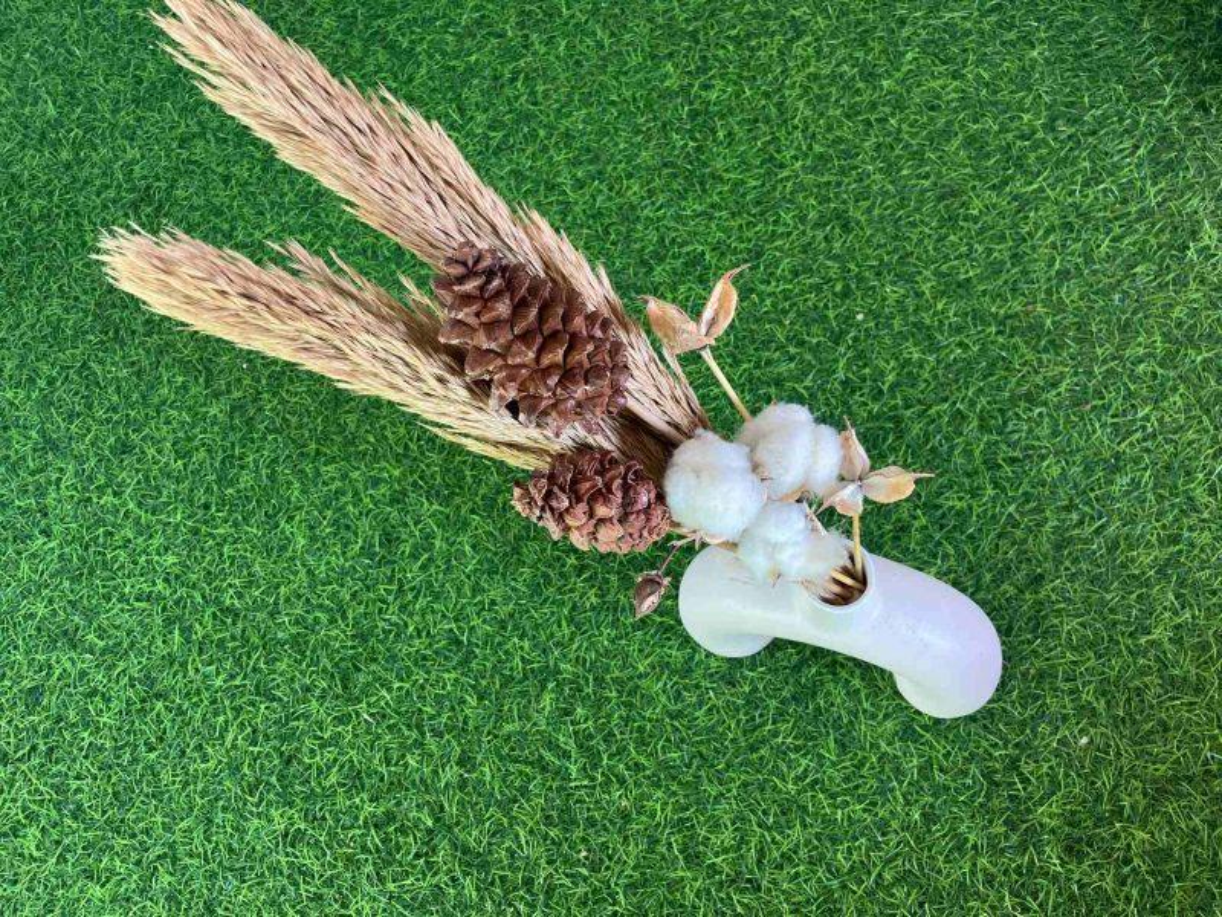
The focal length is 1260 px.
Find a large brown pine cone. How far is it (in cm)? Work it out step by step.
Location: (530, 341)
Edges: (443, 265), (616, 411)
Size in the image = sqrt((616 - 443)^2 + (411 - 265)^2) = 226 px
Actual size ≈ 9.7 cm
Distance = focal length * actual size / size in the image = 1260 * 9.7 / 226 = 54.1 cm
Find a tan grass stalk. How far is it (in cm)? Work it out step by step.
Location: (327, 335)
Edges: (107, 234), (639, 450)
Size in the image = sqrt((639 - 107)^2 + (450 - 234)^2) = 574 px
Actual size ≈ 25.3 cm
Distance = focal length * actual size / size in the image = 1260 * 25.3 / 574 = 55.5 cm
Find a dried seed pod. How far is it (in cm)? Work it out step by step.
Location: (720, 306)
Edges: (707, 338), (743, 265)
Size in the image = sqrt((743 - 707)^2 + (338 - 265)^2) = 81 px
Actual size ≈ 3.8 cm
Distance = focal length * actual size / size in the image = 1260 * 3.8 / 81 = 59.1 cm
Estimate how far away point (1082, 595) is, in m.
0.87
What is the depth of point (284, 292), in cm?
54.3
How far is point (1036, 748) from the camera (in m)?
0.86
